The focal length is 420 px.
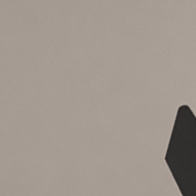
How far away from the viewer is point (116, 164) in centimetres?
29.1

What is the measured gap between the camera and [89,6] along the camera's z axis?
0.22 m

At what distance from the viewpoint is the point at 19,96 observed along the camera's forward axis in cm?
24.2

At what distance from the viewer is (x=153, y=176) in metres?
0.31
